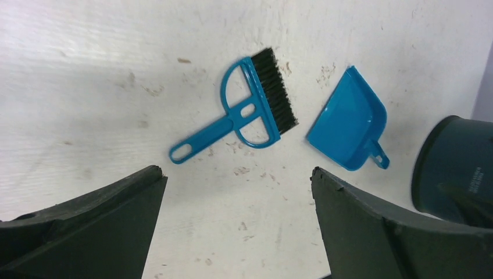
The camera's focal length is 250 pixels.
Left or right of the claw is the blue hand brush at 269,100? Right, no doubt.
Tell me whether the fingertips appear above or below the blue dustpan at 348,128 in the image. The fingertips appear below the blue dustpan at 348,128 in the image.
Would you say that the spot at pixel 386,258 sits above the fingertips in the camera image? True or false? False.
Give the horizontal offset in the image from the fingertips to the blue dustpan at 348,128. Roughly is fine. Something like 6 inches to the right.
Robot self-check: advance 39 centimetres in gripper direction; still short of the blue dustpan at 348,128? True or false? False.
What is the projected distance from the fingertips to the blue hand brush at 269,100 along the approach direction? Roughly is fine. About 6 inches, forward only.
